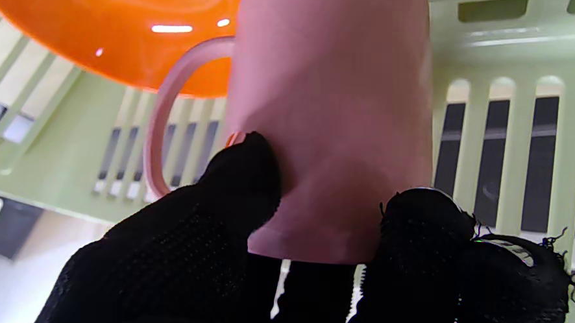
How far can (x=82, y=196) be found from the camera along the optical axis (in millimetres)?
295

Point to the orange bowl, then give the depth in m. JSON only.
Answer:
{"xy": [87, 8], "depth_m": 0.202}

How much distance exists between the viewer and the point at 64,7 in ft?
0.638

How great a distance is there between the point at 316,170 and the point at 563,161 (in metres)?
0.134

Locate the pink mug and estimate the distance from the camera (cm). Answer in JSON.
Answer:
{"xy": [333, 98], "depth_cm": 11.1}

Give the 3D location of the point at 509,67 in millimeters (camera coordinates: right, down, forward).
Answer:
(115, -49, 192)

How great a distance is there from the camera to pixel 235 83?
12.9cm

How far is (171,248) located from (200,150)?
0.208 m

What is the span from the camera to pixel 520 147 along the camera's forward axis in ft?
0.586

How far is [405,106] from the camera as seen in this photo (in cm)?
11.7

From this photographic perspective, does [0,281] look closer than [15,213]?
Yes

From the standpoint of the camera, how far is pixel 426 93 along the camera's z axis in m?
0.128

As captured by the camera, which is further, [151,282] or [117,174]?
[117,174]

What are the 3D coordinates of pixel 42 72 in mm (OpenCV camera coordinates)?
(-196, -71, 284)

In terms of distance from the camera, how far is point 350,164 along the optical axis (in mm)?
108

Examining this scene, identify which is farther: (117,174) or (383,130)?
(117,174)

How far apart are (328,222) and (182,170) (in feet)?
0.616

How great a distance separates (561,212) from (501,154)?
38 mm

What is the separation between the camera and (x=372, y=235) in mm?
109
